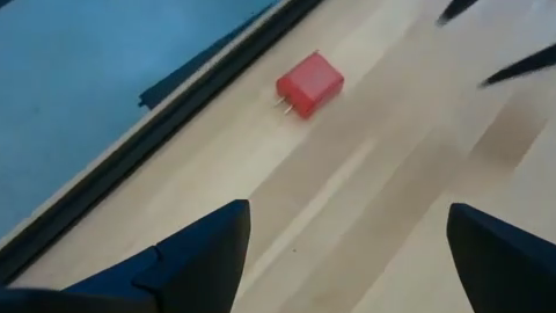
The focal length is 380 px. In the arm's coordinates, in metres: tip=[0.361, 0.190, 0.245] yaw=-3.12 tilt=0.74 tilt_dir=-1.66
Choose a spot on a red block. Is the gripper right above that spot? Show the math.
Red block: at (307, 86)
Going straight down, the gripper lands at: (298, 276)
Error right in the image ≈ 0.006 m
Error up in the image ≈ 0.181 m
Image right, in the arm's axes = (cos(yaw), sin(yaw)) = (cos(-3.12), sin(-3.12)) = (-1.000, -0.022)
Image up, in the arm's axes = (-sin(yaw), cos(yaw)) = (0.022, -1.000)
Move = error right × image right + error up × image up = 0.006 × (-1.000, -0.022) + 0.181 × (0.022, -1.000) = (-0.002, -0.181) m
Target = tip + move = (0.361, 0.190) + (-0.002, -0.181) = (0.359, 0.009) m
Length of the move = √((-0.002)² + (-0.181)²) = 0.181 m
Lined up (within 0.02 m)? 0.181 ≥ 0.02, so no
